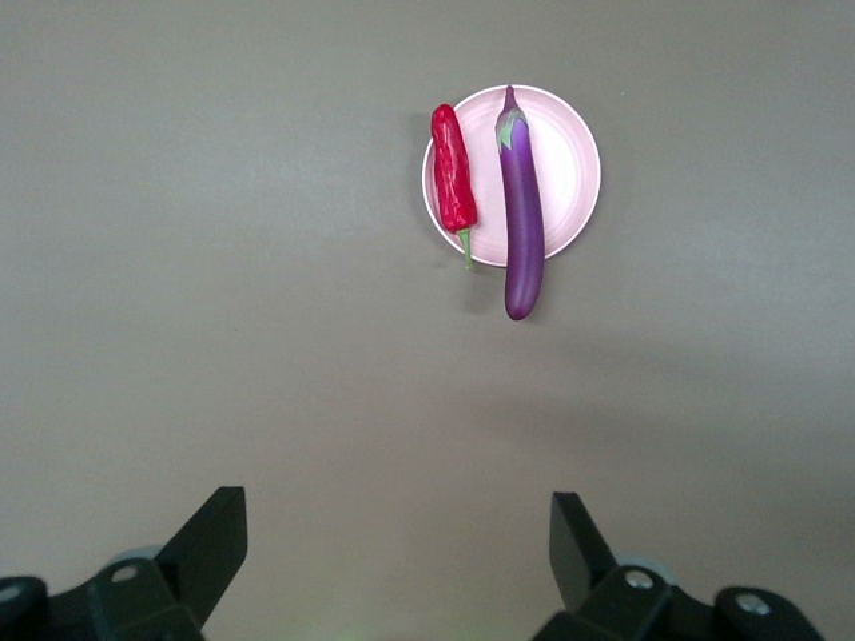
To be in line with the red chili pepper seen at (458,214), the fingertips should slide 39 mm to the right.
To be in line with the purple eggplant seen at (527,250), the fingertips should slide 111 mm to the right.
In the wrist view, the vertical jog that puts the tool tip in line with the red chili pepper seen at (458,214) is 149 mm up.
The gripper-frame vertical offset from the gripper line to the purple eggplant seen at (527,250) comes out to 109 mm up.
